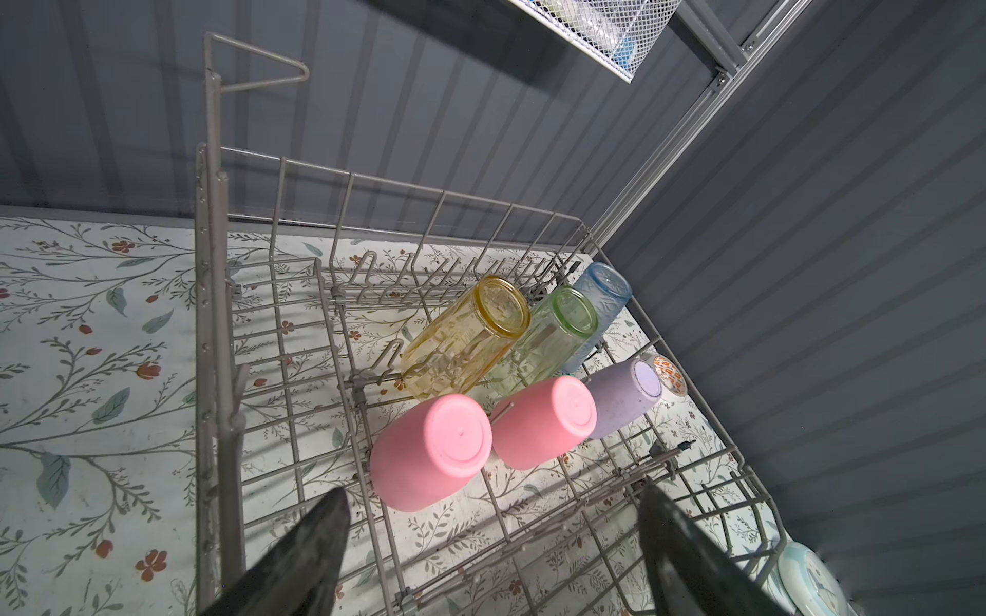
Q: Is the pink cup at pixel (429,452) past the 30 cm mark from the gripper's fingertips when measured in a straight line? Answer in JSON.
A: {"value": false}
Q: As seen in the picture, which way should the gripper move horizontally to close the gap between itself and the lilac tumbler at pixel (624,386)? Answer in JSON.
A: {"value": "right"}
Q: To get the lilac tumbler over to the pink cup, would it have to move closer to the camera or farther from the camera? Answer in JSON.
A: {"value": "closer"}
